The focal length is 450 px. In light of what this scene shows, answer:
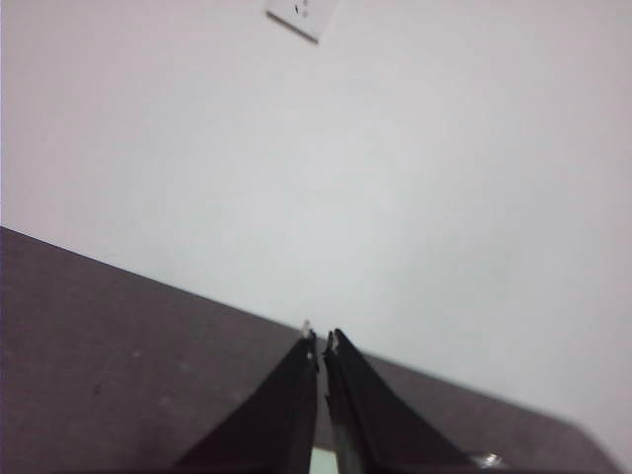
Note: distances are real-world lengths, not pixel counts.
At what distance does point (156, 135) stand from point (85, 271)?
237 mm

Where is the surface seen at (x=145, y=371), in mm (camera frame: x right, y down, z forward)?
(-224, 169, 569)

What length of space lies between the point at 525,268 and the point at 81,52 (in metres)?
0.83

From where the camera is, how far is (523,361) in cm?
97.6

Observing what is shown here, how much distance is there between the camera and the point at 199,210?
2.388 feet

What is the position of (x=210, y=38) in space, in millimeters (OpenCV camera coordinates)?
(-160, -284, 639)

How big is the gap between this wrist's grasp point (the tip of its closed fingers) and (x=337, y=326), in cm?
75.5

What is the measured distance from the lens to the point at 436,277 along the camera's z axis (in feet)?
2.79

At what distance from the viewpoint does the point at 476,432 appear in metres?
0.82

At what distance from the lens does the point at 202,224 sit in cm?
73.8

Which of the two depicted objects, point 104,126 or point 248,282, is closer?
point 104,126

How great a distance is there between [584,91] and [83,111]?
0.79m

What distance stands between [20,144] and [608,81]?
92.8cm

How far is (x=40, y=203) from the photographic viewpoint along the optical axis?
2.253 ft

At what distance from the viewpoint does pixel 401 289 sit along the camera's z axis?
847 millimetres

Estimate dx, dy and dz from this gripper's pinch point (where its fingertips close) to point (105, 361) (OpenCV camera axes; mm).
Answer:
(-268, 123, 429)

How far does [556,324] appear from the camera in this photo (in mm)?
946

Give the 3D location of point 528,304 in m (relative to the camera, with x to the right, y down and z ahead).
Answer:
(0.416, 0.136, 0.914)

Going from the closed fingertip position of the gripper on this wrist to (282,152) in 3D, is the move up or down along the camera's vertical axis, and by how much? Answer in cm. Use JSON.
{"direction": "up", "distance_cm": 16.5}

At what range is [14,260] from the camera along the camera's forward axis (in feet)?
2.10

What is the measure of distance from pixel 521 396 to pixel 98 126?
0.99 metres

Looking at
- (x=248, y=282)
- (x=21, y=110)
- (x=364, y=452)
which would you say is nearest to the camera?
(x=364, y=452)

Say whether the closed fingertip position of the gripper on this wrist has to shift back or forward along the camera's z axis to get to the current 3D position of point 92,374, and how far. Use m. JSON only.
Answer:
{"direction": "forward", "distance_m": 0.403}

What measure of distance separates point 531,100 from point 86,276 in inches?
29.96

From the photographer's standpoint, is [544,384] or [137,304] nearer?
[137,304]

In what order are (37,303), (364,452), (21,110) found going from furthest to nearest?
(21,110) > (37,303) > (364,452)

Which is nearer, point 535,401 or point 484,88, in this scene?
point 484,88
